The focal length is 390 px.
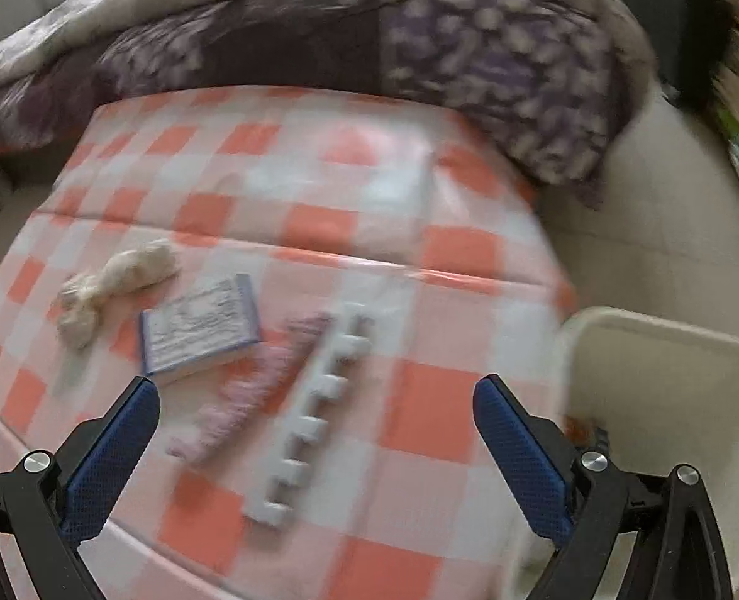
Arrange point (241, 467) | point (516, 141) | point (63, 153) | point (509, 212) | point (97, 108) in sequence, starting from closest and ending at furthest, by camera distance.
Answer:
point (241, 467) → point (509, 212) → point (516, 141) → point (97, 108) → point (63, 153)

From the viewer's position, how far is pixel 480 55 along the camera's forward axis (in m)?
0.36

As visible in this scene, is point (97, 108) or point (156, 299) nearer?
point (156, 299)

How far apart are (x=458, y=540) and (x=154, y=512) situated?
7.67 inches

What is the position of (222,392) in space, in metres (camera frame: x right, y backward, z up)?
(-0.098, -0.246, -0.065)

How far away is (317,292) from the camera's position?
27.7 centimetres

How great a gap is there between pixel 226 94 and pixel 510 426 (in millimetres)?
515

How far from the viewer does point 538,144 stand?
0.39 meters

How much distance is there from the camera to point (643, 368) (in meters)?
0.26

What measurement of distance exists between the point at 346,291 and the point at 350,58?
30.9cm

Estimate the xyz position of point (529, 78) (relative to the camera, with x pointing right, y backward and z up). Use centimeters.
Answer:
(18.4, -34.9, 23.5)

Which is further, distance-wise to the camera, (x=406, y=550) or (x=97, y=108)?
(x=97, y=108)

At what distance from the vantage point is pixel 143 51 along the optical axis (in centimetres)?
45.4

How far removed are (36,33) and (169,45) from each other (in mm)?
1235

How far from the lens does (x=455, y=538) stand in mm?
189

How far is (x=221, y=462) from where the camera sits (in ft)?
0.73

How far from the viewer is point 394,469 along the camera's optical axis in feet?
0.70

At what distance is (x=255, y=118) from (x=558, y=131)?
1.129ft

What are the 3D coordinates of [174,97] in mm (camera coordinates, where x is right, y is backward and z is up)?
(-280, -461, 298)

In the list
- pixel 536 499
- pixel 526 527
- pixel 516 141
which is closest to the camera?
pixel 536 499

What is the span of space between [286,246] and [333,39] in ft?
0.94

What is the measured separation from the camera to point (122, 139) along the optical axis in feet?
1.42
